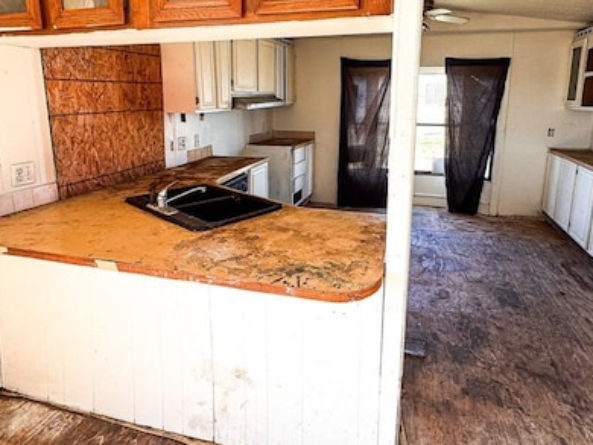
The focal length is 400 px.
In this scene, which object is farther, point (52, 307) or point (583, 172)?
point (583, 172)

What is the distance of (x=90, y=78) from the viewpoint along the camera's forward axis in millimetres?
2212

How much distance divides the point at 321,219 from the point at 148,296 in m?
0.79

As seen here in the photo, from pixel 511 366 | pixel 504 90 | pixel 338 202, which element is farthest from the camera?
pixel 338 202

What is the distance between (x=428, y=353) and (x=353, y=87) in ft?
11.3

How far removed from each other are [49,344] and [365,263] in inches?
58.2

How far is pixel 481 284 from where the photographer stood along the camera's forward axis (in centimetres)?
318

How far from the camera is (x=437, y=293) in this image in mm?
3051

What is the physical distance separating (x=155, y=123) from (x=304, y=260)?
1.96m

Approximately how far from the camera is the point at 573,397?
81.1 inches

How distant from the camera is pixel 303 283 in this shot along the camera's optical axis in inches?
49.8

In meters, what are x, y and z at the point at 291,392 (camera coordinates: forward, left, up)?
(1.57, 0.01, -0.61)

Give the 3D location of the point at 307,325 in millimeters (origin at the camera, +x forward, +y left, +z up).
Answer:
(1460, -44, -350)

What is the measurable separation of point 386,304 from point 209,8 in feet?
3.79

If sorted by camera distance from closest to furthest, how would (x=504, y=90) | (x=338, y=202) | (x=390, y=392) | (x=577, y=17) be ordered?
(x=390, y=392) < (x=577, y=17) < (x=504, y=90) < (x=338, y=202)

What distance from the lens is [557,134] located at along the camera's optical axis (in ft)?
14.7

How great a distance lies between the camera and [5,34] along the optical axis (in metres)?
1.57

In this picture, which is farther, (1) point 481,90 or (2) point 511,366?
(1) point 481,90

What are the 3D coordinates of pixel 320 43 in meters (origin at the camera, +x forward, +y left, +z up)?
(4.83, -0.31, 2.33)

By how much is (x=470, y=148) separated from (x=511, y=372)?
316 cm

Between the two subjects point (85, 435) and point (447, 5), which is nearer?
point (85, 435)

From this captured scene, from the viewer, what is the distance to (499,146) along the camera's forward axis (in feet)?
15.3

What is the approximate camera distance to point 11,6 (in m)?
1.52
